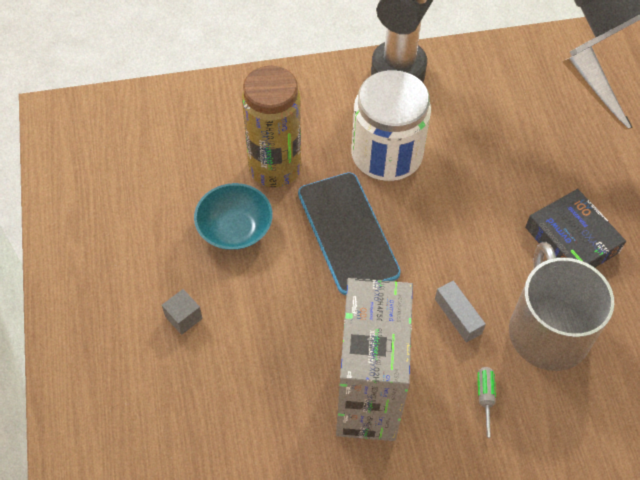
Prompt: What's the distance to the bowl from the camera position, in mm?
Response: About 1042 mm.

Prompt: What's the minimum gripper opening that fits around the bowl, in mm?
Response: About 88 mm.

Prompt: Am I right that the block seen at (x=459, y=311) is wider than 10 mm? (yes/no)
Response: Yes.

Prompt: Say the depth of the mug. [mm]
Response: About 985 mm.

Prompt: how far away is the block seen at (x=459, y=311) from the camera in this shot
[mm]
Response: About 958 mm.

